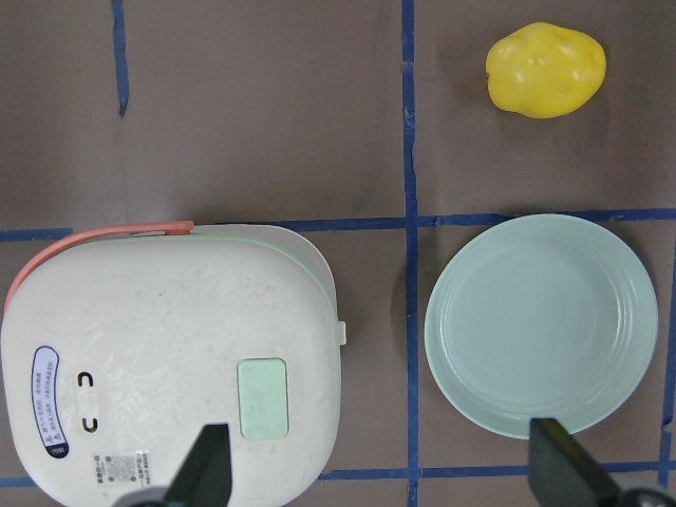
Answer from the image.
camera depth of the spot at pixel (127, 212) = 44 cm.
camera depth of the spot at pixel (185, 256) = 26 cm.
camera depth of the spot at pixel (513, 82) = 38 cm.
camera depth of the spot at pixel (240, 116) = 43 cm.
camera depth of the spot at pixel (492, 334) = 44 cm.
